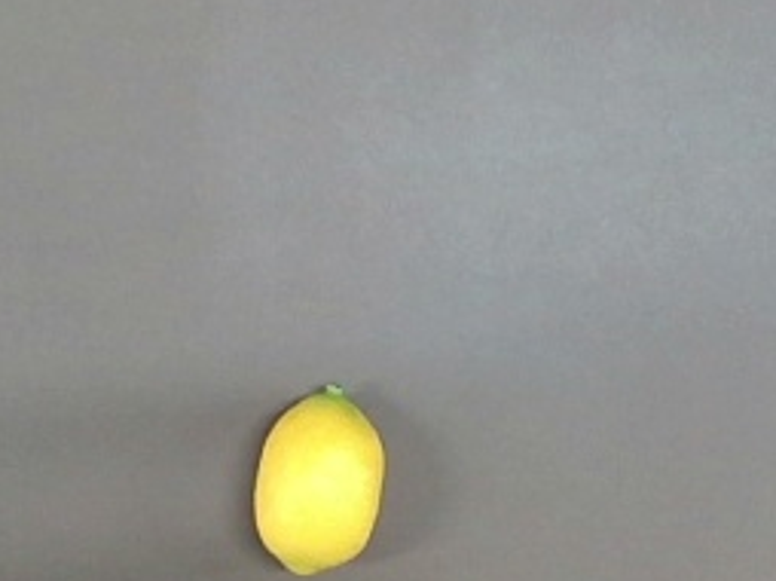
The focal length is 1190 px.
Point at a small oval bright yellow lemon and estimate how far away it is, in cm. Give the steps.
Position in the image: (319, 484)
Opposite edges: (308, 574), (331, 386)
Span in pixels = sqrt((331 - 308)**2 + (574 - 386)**2) = 189 px
True span ~ 9.1 cm
Distance = focal length * true span / span in pixels = 1190 * 9.1 / 189 = 57.3 cm
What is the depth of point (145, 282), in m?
0.59
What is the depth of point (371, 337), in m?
0.60
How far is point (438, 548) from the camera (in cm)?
61.8
